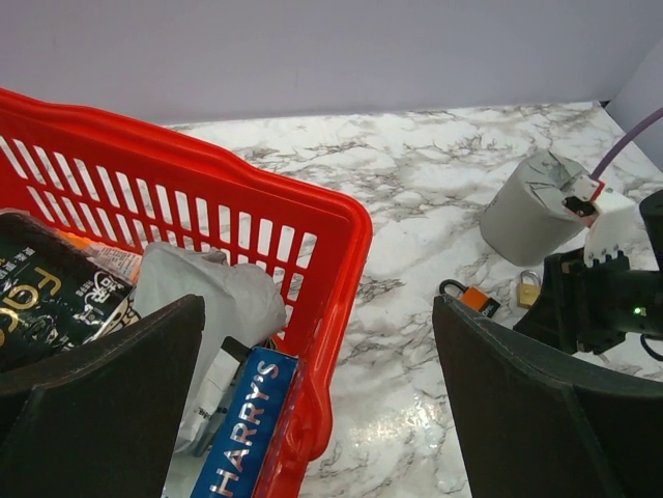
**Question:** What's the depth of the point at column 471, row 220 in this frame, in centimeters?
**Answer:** Looks like 59.1 cm.

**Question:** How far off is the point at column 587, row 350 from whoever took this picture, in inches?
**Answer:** Approximately 14.8 in.

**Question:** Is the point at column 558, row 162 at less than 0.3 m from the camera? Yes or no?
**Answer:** No

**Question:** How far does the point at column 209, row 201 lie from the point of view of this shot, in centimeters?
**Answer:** I'd estimate 28.3 cm.

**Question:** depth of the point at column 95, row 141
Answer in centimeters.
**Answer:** Somewhere near 26.9 cm.

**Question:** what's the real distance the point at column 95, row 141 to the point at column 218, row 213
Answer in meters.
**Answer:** 0.092 m or so.

